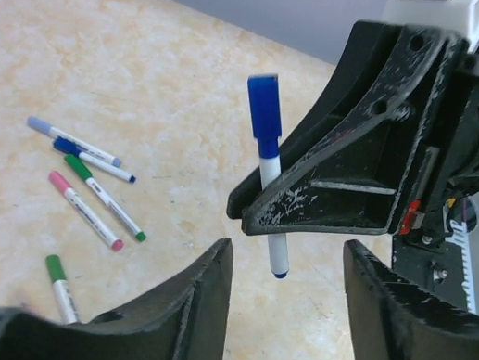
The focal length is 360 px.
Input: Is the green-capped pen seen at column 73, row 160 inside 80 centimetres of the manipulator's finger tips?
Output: Yes
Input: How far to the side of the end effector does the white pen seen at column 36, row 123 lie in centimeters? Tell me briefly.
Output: Approximately 31.3 centimetres to the left.
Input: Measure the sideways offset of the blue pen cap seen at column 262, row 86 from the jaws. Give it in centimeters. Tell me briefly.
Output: Something like 1.1 centimetres to the left.
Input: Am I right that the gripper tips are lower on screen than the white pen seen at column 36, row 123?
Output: Yes.
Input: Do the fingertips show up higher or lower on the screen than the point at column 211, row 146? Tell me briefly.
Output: The fingertips are lower in the frame.
